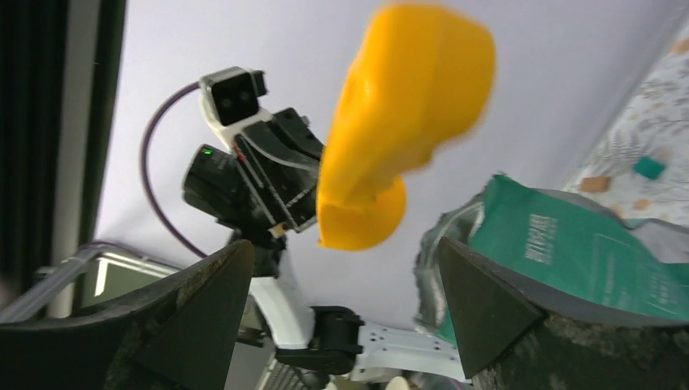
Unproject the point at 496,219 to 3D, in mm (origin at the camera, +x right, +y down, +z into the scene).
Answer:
(113, 16, 268)

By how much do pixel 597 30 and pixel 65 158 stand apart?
2.578 metres

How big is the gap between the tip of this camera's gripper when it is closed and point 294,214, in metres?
0.150

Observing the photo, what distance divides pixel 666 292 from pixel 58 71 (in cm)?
249.7

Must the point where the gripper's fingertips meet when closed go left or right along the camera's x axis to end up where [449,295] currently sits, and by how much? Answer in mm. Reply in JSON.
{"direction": "right", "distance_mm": 39}

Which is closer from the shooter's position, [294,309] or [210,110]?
[210,110]

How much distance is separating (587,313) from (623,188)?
668 millimetres

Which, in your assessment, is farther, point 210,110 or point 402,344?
point 402,344

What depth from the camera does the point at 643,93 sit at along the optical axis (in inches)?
24.06

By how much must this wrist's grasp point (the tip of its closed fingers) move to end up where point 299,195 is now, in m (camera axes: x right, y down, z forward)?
(-0.039, -0.021, 0.143)

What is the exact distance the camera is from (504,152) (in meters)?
0.765

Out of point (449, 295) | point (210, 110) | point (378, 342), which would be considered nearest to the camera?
point (449, 295)

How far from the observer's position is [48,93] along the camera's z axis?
1841mm

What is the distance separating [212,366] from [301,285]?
83.8 cm

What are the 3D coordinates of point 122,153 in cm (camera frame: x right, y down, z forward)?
(-49.6, -9.9, 76.5)

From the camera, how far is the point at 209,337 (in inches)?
3.91

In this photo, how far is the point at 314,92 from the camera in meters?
0.714

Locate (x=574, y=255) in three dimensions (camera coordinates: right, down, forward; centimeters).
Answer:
(17.0, 4.3, 26.2)

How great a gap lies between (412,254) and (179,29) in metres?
0.701

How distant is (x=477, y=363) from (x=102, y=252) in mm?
950

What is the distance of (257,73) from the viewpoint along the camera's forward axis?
0.319 metres

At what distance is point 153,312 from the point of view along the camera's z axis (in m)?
0.072

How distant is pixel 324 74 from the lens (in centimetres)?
70.0

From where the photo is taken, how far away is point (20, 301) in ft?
2.148

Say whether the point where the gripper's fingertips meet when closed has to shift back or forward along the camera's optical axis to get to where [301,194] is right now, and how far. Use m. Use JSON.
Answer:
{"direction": "forward", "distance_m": 0.141}

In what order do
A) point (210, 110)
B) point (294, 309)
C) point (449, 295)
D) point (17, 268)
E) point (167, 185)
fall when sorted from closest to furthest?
point (449, 295) → point (210, 110) → point (294, 309) → point (167, 185) → point (17, 268)
